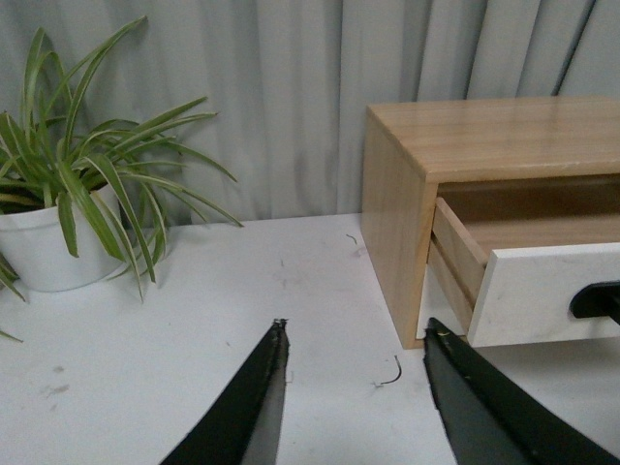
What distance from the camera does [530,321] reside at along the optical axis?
0.26m

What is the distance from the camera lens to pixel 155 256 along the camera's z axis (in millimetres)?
563

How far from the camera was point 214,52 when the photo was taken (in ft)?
1.70

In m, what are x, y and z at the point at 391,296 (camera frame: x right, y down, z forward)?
(0.097, 0.070, 0.457)

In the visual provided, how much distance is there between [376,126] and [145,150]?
1.092 ft

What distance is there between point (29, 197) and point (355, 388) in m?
0.46

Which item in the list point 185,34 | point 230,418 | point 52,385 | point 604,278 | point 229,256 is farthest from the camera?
point 229,256

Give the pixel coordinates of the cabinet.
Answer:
(484,131)

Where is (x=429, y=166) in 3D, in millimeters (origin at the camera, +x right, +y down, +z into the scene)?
(101, -60, 324)

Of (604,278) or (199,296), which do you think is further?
(199,296)

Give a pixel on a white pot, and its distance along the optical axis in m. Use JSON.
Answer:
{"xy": [44, 247], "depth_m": 0.469}

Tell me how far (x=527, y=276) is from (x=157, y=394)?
34.4 centimetres

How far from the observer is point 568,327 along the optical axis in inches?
10.47

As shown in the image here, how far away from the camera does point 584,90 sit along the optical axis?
0.57 metres

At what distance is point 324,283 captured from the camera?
0.53 metres

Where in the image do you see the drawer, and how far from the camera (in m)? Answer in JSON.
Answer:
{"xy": [542, 292], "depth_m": 0.245}

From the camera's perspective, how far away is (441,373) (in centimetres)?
8.9

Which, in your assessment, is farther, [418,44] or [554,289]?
[418,44]

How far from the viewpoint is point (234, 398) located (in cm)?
7.2

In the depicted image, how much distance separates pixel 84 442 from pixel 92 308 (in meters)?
0.19
